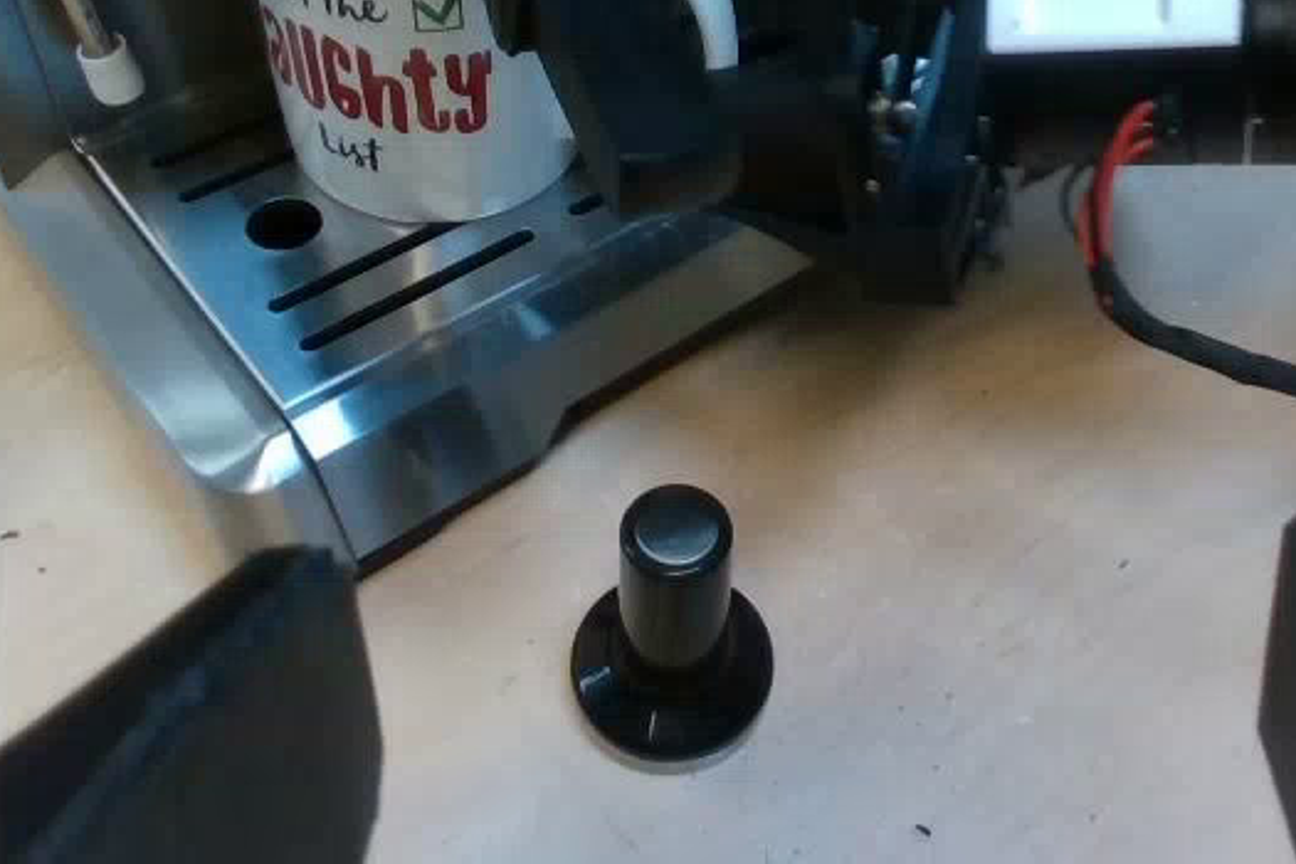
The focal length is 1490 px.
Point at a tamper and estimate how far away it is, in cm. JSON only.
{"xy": [675, 630], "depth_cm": 33.6}
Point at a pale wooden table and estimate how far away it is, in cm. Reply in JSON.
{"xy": [1030, 494], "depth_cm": 41.9}
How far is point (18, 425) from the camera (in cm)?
41.1
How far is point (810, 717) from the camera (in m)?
0.37
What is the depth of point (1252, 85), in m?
0.31
